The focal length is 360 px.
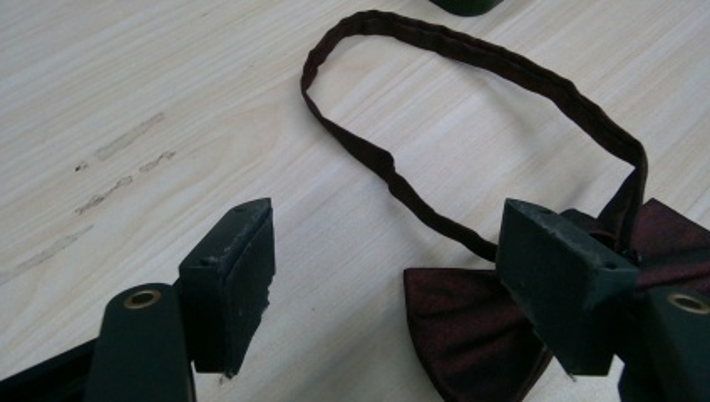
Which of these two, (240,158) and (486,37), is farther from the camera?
(486,37)

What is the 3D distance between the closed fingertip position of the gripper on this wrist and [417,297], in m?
0.041

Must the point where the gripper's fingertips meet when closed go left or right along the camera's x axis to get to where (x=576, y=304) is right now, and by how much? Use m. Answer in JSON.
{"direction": "right", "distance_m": 0.035}

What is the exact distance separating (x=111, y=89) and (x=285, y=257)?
0.145 meters

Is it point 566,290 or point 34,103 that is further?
point 34,103

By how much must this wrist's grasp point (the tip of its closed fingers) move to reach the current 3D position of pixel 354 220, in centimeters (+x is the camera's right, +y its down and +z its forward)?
(-1.0, 0.1, 4.6)

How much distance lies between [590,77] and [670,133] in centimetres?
4.5

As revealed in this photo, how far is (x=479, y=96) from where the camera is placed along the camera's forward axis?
0.185 meters

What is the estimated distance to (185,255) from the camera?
15.6 cm

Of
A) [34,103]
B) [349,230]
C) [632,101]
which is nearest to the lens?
[349,230]

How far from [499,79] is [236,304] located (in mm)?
174

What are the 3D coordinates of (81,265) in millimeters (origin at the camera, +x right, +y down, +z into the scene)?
(-119, 28, 157)

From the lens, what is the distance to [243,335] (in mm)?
77

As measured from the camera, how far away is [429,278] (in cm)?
14.2

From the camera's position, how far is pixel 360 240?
155 mm

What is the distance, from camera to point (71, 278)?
0.507ft

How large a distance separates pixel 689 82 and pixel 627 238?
0.471ft

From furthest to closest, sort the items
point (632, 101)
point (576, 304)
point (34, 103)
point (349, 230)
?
point (34, 103), point (632, 101), point (349, 230), point (576, 304)

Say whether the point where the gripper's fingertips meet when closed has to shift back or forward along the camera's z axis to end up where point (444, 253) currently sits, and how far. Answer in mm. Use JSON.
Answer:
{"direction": "forward", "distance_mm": 37}

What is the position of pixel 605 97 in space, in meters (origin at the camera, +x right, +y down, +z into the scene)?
(0.125, -0.052, 0.180)

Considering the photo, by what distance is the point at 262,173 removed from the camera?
17.2 cm

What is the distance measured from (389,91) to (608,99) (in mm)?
109

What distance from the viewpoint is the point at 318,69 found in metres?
0.198

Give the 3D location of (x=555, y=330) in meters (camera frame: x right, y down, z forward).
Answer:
(0.044, 0.029, 0.079)

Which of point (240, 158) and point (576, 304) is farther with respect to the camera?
point (240, 158)

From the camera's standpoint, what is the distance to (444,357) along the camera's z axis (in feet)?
0.412

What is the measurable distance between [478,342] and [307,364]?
6.3cm
